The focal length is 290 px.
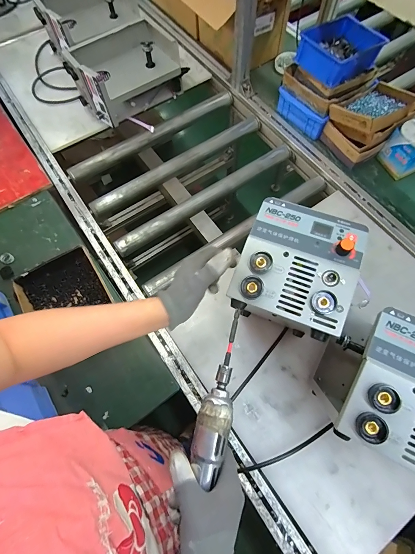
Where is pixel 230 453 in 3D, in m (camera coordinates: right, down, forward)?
(0.027, 0.213, 0.349)

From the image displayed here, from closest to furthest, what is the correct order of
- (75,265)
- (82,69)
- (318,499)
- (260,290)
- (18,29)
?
(260,290) → (318,499) → (75,265) → (82,69) → (18,29)

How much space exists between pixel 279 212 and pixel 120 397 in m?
0.48

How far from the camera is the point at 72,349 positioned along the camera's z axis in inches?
14.62

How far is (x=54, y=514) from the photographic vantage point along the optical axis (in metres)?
0.20

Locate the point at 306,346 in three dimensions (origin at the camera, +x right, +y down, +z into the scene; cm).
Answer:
(21.1, 14.8, 61.8)

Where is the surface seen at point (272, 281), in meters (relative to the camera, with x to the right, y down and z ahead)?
(0.089, 0.007, 0.395)

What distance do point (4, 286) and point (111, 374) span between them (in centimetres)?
35.1

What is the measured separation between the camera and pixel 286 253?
15.65 inches

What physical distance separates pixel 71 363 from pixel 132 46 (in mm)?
958

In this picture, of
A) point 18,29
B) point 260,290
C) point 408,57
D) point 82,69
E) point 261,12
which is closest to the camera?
point 260,290

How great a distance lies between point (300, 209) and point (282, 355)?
1.099 feet

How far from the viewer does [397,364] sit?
344mm

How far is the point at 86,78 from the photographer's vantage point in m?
0.78

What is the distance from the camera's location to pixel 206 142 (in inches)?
34.78

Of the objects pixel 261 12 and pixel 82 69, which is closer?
pixel 82 69

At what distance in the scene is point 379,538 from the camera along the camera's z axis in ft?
1.67

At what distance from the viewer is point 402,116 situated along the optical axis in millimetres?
714

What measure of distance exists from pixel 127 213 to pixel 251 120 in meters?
0.55

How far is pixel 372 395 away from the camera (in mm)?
335

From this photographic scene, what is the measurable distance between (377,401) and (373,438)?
40mm

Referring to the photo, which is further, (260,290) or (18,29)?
(18,29)

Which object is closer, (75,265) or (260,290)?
(260,290)
